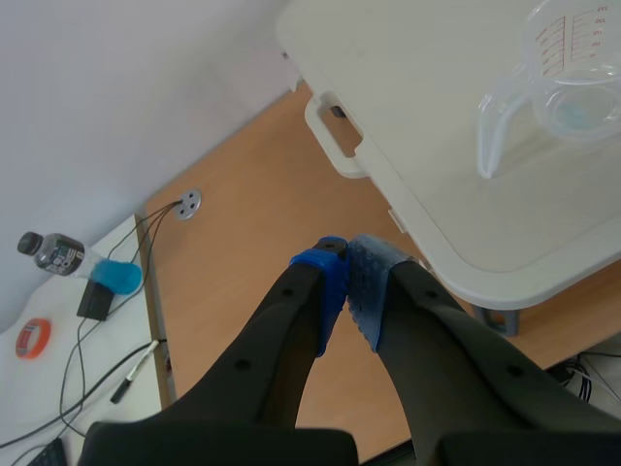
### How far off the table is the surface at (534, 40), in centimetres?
Its height is 28.8 centimetres.

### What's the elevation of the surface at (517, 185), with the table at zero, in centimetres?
Its height is 22.0 centimetres.

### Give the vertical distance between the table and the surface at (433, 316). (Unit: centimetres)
It's 45.0 centimetres up.

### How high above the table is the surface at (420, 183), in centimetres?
It's 22.1 centimetres up.

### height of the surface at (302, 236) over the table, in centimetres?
Its height is 0.0 centimetres.

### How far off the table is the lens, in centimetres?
It's 52.9 centimetres up.

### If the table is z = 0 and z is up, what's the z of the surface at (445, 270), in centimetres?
Its height is 22.3 centimetres.

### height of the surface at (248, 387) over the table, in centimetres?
It's 47.4 centimetres up.

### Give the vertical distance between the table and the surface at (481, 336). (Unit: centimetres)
It's 45.1 centimetres up.

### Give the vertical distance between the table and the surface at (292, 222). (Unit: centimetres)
It's 0.0 centimetres up.

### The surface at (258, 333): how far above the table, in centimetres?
Its height is 46.6 centimetres.

